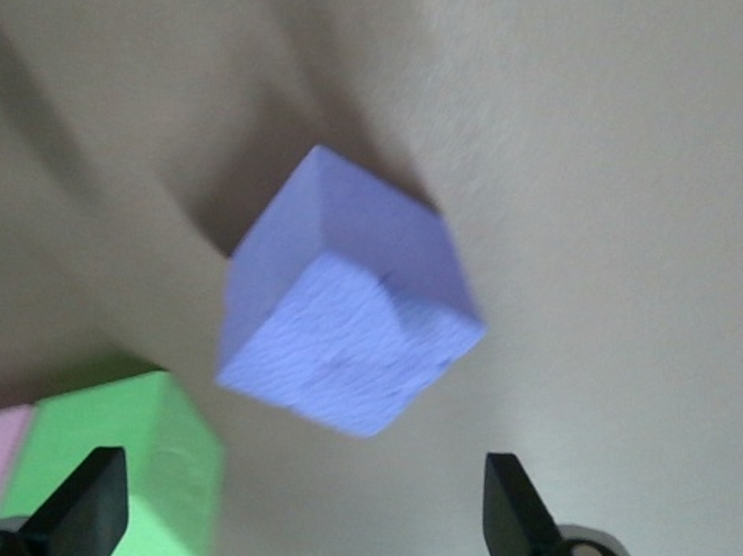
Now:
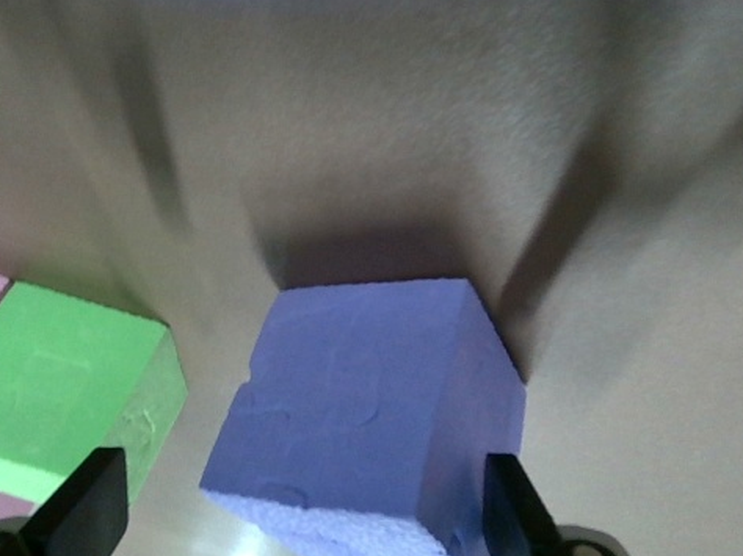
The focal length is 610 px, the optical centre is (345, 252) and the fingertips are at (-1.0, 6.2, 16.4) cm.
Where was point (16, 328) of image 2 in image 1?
[47, 429]
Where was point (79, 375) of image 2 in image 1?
[106, 435]
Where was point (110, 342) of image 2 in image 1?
[121, 401]
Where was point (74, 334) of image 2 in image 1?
[92, 410]
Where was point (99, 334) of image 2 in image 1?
[111, 400]
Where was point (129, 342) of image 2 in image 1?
[137, 394]
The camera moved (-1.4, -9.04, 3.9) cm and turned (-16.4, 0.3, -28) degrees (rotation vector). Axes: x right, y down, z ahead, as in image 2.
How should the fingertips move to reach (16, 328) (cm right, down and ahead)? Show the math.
Same point in image 1: (47, 429)
Lens distortion: small
Corrected for the turn = (47, 429) rotated by (16.4, -0.3, 28) degrees = (39, 98)
Shift in y = 98 − 328 = -230 px
Pixels from centre = 98 − 252 = -154 px
Depth = (focal length × move down − pixels from centre × move ahead) / shift = (610 × (-9.04) − (-154) × 3.9) / (-230) = (-5514.4 − (-600.6)) / (-230) = -4913.8 / (-230) = 21.4 cm
Right of the camera = (x − centre x) × depth / focal length = (16 − 345) × 21.4 / 610 = -11.5 cm
Down from the camera = (y − centre y) × depth / focal length = (328 − 252) × 21.4 / 610 = 2.7 cm
Offset = (right, down, depth) − fingertips = (-11.5, 2.7, 21.4) − (-1.0, 6.2, 16.4) = (-10.5, -3.5, 5.0) cm
Would closing now pinch that exact spot? no
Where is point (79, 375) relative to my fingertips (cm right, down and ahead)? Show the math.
Same point in image 1: (106, 435)
Lens distortion: small
Corrected for the turn = (106, 435) rotated by (16.4, -0.3, 28) degrees = (91, 131)
Shift in y = 131 − 375 = -244 px
Pixels from centre = 131 − 252 = -121 px
Depth = (focal length × move down − pixels from centre × move ahead) / shift = (610 × (-9.04) − (-121) × 3.9) / (-244) = (-5514.4 − (-471.9)) / (-244) = -5042.5 / (-244) = 20.7 cm
Right of the camera = (x − centre x) × depth / focal length = (79 − 345) × 20.7 / 610 = -9.0 cm
Down from the camera = (y − centre y) × depth / focal length = (375 − 252) × 20.7 / 610 = 4.2 cm
Offset = (right, down, depth) − fingertips = (-9.0, 4.2, 20.7) − (-1.0, 6.2, 16.4) = (-8.0, -2.0, 4.3) cm
Would closing now pinch that exact spot? no
